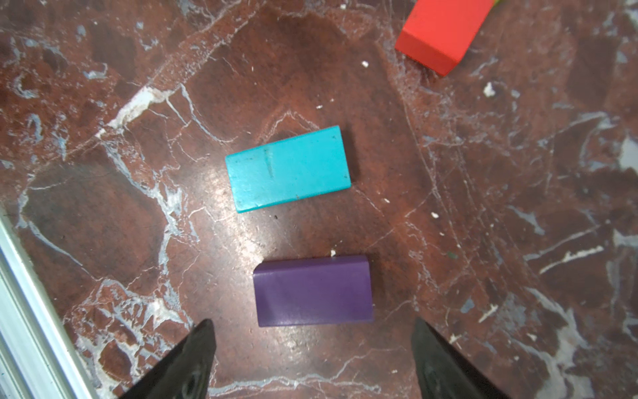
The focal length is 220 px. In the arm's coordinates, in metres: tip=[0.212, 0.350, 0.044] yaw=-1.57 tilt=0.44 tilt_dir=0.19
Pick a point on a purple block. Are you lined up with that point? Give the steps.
Purple block: pixel (311, 291)
Where the gripper would land: (317, 305)
Error right in the picture ≈ -0.003 m
Error up in the picture ≈ 0.006 m
Picture right, in the arm's axes = (cos(yaw), sin(yaw)) = (cos(-1.57), sin(-1.57)) = (0.001, -1.000)
Picture up, in the arm's axes = (-sin(yaw), cos(yaw)) = (1.000, 0.001)
Move = error right * picture right + error up * picture up = -0.003 * (0.001, -1.000) + 0.006 * (1.000, 0.001) = (0.006, 0.003) m
Target = tip + move = (0.212, 0.350) + (0.006, 0.003) = (0.218, 0.353) m
Length of the move = sqrt(0.006^2 + 0.003^2) = 0.007 m
Lined up (within 0.02 m)? 0.007 < 0.02, so yes
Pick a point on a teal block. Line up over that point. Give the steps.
Teal block: pixel (288, 168)
Where the gripper would land: (317, 305)
Error right in the picture ≈ -0.015 m
Error up in the picture ≈ 0.065 m
Picture right, in the arm's axes = (cos(yaw), sin(yaw)) = (cos(-1.57), sin(-1.57)) = (0.001, -1.000)
Picture up, in the arm's axes = (-sin(yaw), cos(yaw)) = (1.000, 0.001)
Move = error right * picture right + error up * picture up = -0.015 * (0.001, -1.000) + 0.065 * (1.000, 0.001) = (0.065, 0.015) m
Target = tip + move = (0.212, 0.350) + (0.065, 0.015) = (0.277, 0.365) m
Length of the move = sqrt(0.065^2 + 0.015^2) = 0.067 m
Already lined up (within 0.02 m)? 0.067 >= 0.02, so no
